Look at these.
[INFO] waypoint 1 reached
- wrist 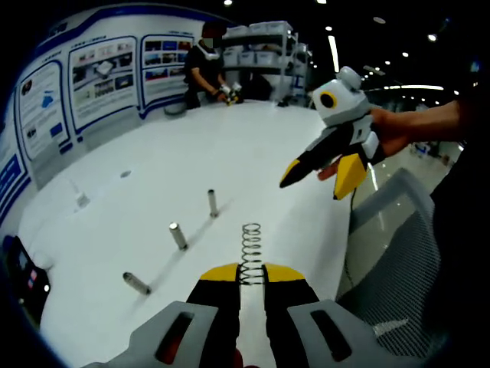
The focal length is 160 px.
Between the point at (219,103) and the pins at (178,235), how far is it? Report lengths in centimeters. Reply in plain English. approx 151.5 centimetres
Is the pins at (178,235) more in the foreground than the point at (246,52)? Yes
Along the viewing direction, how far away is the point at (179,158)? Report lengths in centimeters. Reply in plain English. It's about 47.4 centimetres away.
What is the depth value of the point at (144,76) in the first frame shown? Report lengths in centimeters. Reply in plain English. It's 143.3 centimetres away.
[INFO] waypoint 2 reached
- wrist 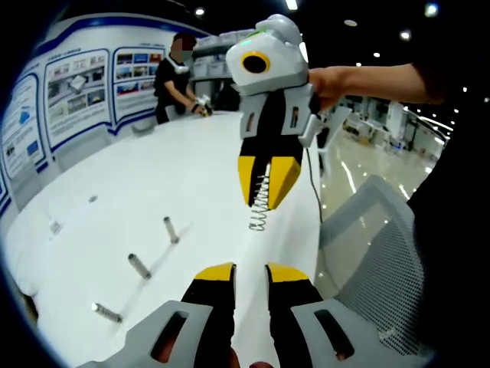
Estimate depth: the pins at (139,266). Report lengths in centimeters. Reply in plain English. Estimated at 17.5 centimetres.
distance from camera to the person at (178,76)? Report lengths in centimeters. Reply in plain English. Around 112.4 centimetres.
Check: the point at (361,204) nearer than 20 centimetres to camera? No
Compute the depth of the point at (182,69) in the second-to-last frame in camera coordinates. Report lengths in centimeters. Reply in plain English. 188.5 centimetres.
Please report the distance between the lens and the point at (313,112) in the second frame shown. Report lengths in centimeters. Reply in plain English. 13.5 centimetres.
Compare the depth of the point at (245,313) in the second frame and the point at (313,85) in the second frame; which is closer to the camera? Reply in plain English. The point at (313,85) in the second frame.
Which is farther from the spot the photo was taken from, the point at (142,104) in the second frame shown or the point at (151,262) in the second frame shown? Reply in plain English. The point at (142,104) in the second frame shown is farther.
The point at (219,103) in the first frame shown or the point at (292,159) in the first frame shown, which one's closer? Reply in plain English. The point at (292,159) in the first frame shown, I think.
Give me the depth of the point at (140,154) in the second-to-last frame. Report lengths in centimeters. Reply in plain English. Estimated at 50.6 centimetres.
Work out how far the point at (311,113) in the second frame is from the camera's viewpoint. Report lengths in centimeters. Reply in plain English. 13.2 centimetres, roughly.
